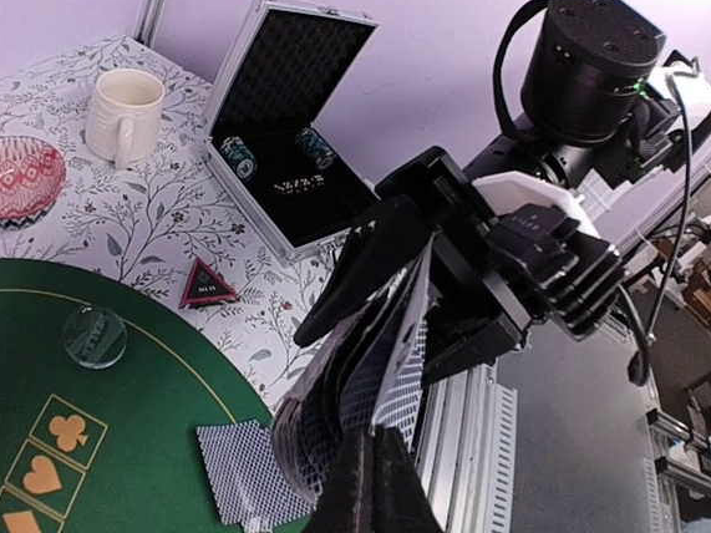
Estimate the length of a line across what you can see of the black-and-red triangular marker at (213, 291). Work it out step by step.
Physical size ≈ 5.5 cm
Endpoints: (187, 282), (237, 300)
Size in pixels = √((237 - 187)² + (300 - 282)²) = 53 px
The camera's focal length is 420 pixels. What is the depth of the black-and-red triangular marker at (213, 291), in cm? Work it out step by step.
Depth = focal length × physical size / size in pixels = 420 × 5.5 / 53 = 43.6 cm
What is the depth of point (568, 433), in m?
0.529
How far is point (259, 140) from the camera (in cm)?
60.8
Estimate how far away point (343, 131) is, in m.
0.756
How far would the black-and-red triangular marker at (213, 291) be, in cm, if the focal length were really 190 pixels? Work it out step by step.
Depth = focal length × physical size / size in pixels = 190 × 5.5 / 53 = 19.7 cm
